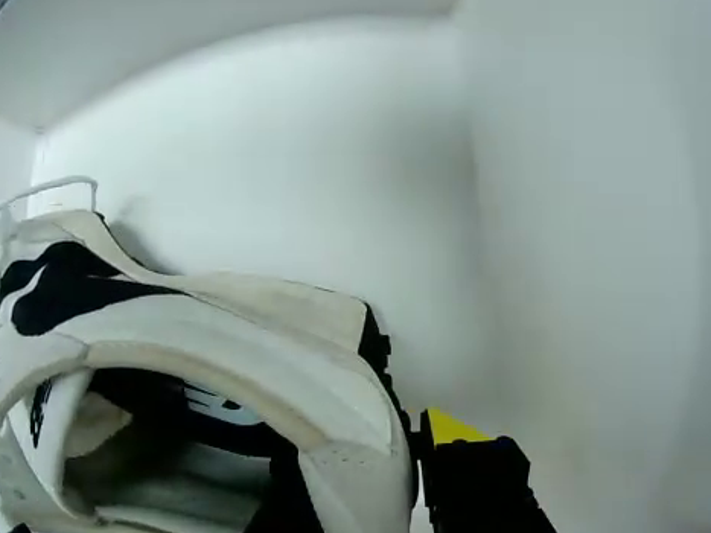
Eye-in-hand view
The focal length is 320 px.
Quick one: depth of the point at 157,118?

It's 16 centimetres away.

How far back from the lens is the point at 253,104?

Approximately 16 centimetres.

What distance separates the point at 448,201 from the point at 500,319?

It's about 6 centimetres.

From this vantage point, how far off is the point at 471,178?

15 centimetres from the camera.

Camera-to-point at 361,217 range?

Depth: 15 centimetres.

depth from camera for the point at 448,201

It's about 15 centimetres away.

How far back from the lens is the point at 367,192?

It's about 15 centimetres away.

